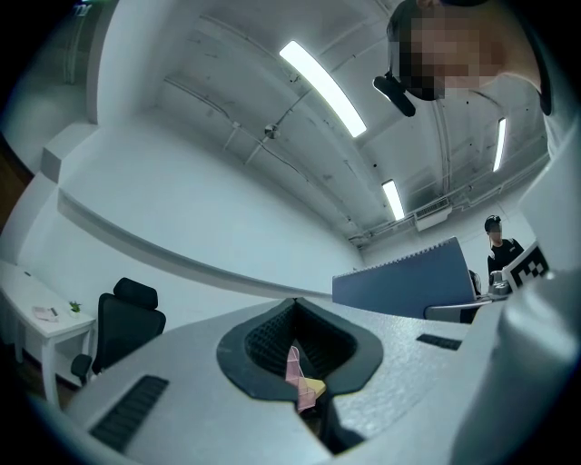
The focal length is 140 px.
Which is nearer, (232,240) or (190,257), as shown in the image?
(190,257)

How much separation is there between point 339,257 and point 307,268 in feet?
4.08

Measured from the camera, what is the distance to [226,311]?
116.3 cm

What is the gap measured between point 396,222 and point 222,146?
14.035ft

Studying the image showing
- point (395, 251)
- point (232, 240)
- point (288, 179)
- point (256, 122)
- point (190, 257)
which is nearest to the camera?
point (190, 257)

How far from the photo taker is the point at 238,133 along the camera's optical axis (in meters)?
1.62

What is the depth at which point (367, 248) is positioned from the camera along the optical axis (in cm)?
414.6

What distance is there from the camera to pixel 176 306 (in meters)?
0.87

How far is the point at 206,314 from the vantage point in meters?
1.02

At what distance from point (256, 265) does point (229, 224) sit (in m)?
0.54

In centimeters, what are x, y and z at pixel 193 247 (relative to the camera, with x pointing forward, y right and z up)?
(106.9, -87.4, -14.5)

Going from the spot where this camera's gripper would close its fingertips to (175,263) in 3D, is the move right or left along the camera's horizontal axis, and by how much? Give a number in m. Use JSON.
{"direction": "left", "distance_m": 1.062}

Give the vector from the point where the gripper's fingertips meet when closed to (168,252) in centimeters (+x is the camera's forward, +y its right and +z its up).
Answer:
(83.3, -107.5, -13.5)

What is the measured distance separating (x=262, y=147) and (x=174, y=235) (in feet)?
5.10

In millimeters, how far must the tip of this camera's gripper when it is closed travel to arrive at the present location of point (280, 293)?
1796

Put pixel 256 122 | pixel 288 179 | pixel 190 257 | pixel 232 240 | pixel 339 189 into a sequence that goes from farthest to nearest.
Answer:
pixel 339 189 > pixel 288 179 > pixel 256 122 > pixel 232 240 > pixel 190 257

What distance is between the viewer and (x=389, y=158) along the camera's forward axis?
2.10 m

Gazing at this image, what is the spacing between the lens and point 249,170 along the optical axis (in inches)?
77.83

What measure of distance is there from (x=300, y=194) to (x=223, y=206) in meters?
1.54

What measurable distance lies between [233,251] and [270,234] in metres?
0.57

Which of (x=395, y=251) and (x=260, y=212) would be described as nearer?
(x=260, y=212)

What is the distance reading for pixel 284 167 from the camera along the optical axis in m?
2.11

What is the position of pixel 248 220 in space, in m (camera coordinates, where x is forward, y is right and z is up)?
(1.630, -0.533, 0.135)

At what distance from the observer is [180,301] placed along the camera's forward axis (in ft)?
3.00

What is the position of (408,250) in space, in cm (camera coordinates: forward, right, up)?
(321.2, 335.4, -54.5)

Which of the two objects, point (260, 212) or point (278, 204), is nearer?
point (260, 212)

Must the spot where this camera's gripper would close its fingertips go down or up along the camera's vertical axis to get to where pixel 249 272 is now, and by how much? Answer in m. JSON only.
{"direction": "down", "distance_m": 0.385}
